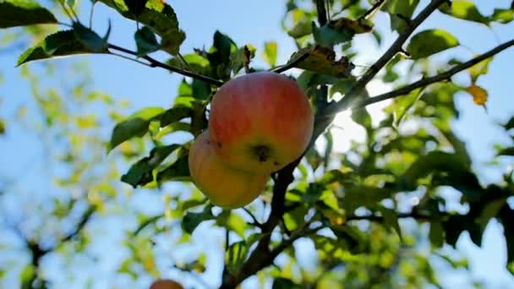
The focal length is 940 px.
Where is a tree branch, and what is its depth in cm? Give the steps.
Position in the image: (169, 67)
Edges: (109, 46), (222, 84)
Apparent span = √((222 − 109)² + (84 − 46)²) = 119 px
True span ≈ 8.9 cm
Distance from the camera = focal length × true span ÷ apparent span = 940 × 8.9 ÷ 119 = 70.3 cm
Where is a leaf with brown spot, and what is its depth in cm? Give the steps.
Position in the image: (322, 62)
Edges: (292, 55), (352, 68)
Apparent span = √((352 − 292)² + (68 − 55)²) = 61 px
True span ≈ 4.6 cm
Distance from the camera = focal length × true span ÷ apparent span = 940 × 4.6 ÷ 61 = 70.9 cm
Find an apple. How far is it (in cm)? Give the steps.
Position in the image: (260, 122)
Edges: (210, 133), (312, 111)
Apparent span = √((312 − 210)² + (133 − 111)²) = 104 px
True span ≈ 7.6 cm
Distance from the camera = focal length × true span ÷ apparent span = 940 × 7.6 ÷ 104 = 68.7 cm
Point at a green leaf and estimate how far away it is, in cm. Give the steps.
Position in the image: (55, 47)
Edges: (19, 56), (106, 49)
Apparent span = √((106 − 19)² + (56 − 49)²) = 87 px
True span ≈ 6.3 cm
Distance from the camera = focal length × true span ÷ apparent span = 940 × 6.3 ÷ 87 = 68.1 cm
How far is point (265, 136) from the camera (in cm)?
68.3
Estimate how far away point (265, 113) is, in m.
0.685
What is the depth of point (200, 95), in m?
0.821
